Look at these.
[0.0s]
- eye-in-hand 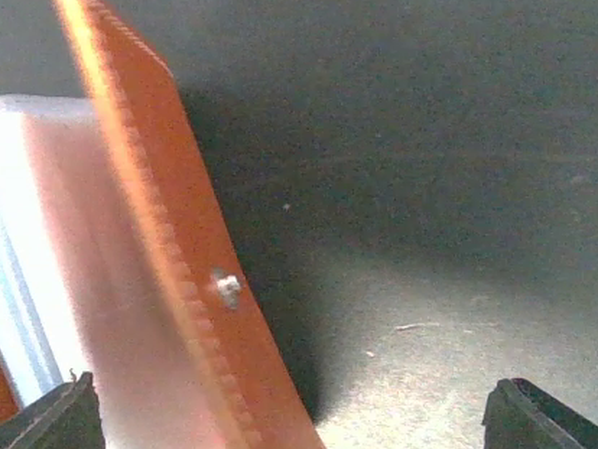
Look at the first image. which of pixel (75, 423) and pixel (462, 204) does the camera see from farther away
pixel (462, 204)
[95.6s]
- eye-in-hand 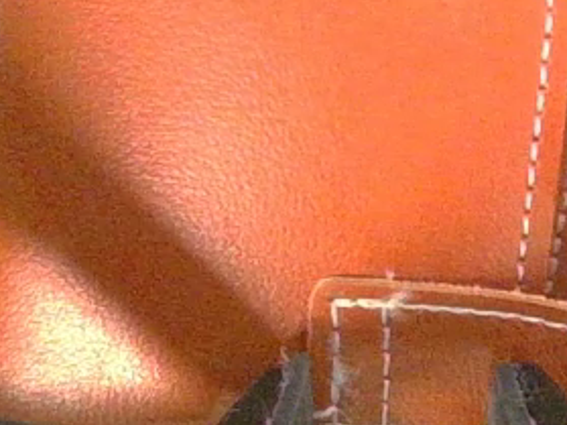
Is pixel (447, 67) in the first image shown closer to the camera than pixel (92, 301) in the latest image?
No.
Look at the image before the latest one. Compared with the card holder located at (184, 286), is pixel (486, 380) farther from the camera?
Yes.
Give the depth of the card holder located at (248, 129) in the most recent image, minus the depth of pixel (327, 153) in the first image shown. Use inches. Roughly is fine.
-2
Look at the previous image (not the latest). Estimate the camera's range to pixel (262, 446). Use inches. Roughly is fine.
3
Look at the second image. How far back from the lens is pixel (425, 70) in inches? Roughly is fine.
3
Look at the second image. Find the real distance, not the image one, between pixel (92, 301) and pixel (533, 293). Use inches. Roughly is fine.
2
